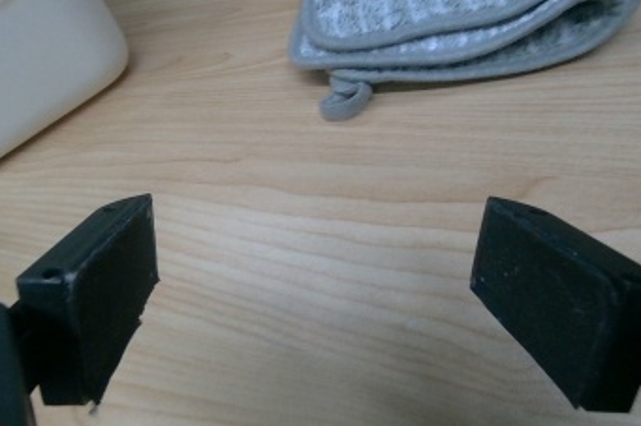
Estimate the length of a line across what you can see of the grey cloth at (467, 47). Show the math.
Real size ≈ 14.3 cm
Edge pixels: (290, 47), (594, 47)
Size in pixels = 594 - 290 = 304 px
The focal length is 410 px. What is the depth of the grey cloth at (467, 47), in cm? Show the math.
Depth = focal length × real size / size in pixels = 410 × 14.3 / 304 = 19.3 cm
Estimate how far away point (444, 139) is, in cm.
17.8
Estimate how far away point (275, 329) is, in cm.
14.9
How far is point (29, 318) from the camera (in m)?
0.064
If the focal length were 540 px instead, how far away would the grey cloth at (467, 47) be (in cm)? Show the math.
Depth = focal length × real size / size in pixels = 540 × 14.3 / 304 = 25.4 cm
